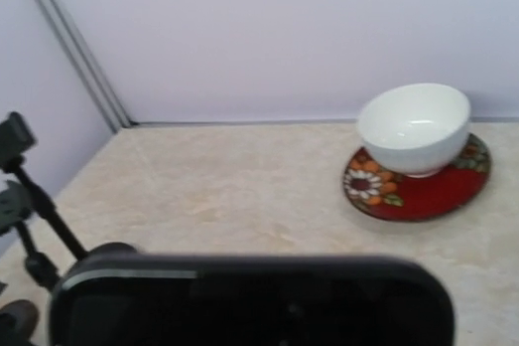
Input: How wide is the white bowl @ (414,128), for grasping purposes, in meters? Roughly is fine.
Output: 0.11
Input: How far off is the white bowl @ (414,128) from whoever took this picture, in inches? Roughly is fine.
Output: 21
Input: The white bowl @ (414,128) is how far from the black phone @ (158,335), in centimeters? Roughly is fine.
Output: 51
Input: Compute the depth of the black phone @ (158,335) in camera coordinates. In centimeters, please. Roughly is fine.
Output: 8
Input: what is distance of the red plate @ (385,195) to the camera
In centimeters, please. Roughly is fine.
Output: 52
